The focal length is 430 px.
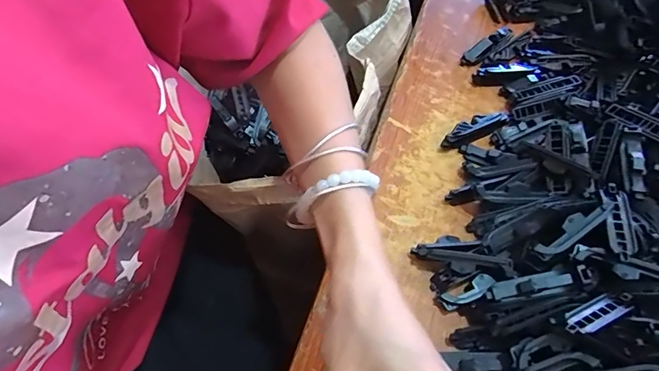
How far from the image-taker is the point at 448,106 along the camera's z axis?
0.456 m

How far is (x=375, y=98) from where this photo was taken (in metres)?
0.410

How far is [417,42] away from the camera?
48.2 cm

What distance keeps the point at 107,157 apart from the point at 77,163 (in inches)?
0.59

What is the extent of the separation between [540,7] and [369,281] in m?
0.459

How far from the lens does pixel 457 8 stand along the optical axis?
51.2cm

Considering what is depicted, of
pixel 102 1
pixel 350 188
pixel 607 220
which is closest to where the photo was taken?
pixel 102 1

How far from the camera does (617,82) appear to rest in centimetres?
48.7

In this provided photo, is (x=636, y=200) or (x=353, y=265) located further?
(x=636, y=200)

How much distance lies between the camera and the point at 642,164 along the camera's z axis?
371 millimetres

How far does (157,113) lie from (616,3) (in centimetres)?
52.8

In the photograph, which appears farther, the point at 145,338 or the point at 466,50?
the point at 466,50

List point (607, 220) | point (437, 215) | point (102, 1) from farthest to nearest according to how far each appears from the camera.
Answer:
point (437, 215)
point (607, 220)
point (102, 1)

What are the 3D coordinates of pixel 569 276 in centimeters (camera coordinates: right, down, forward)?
(18.6, 7.0, 33.2)

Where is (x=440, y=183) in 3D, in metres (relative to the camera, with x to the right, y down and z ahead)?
(0.107, -0.002, 0.415)

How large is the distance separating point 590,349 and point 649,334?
39 mm

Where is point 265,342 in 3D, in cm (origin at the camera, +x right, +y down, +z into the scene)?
(-6.5, 15.9, 43.5)

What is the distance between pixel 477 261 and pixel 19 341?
303 mm

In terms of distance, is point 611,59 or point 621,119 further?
point 611,59

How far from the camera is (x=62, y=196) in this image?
16.6 cm

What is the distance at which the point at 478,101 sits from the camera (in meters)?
0.466

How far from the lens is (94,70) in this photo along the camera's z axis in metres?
0.171

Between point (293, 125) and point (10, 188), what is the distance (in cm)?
16.3
